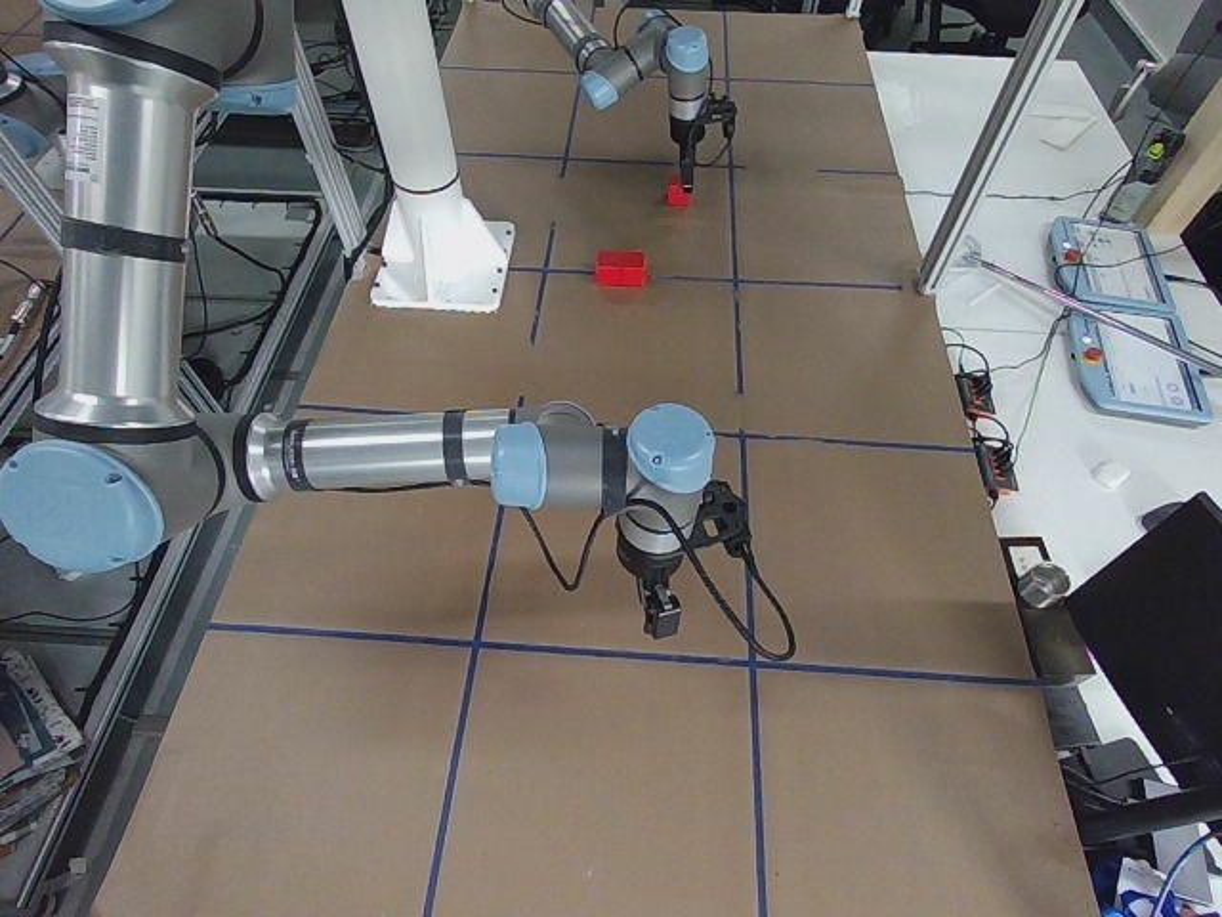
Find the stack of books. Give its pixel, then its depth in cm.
(41, 751), 151.8 cm
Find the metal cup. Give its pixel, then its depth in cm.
(1043, 583), 108.9 cm
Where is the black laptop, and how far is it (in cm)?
(1154, 619), 85.6 cm
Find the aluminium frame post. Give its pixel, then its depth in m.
(1049, 31), 1.019 m
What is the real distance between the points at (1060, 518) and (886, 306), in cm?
50.6
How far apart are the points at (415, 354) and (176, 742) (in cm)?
73.1
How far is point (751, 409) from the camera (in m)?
1.27
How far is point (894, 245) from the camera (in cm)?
153.1
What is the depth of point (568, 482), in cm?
60.7
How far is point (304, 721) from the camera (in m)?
0.96
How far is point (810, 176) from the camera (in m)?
1.68
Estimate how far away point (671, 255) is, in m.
1.51
